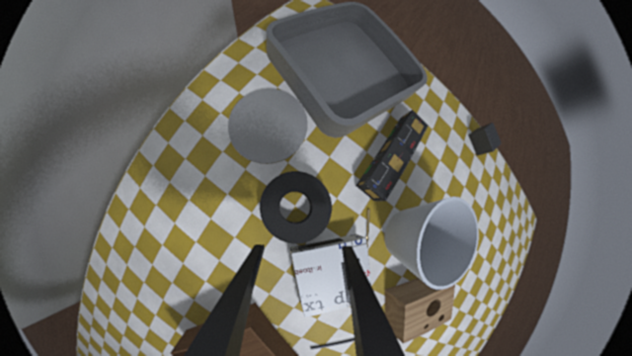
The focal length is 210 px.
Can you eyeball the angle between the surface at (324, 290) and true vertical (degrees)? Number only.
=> 90
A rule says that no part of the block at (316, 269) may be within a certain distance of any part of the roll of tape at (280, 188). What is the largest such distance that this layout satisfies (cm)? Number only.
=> 0.6
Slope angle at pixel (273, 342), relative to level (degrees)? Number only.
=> 90
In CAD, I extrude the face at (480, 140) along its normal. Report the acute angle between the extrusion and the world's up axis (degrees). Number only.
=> 90
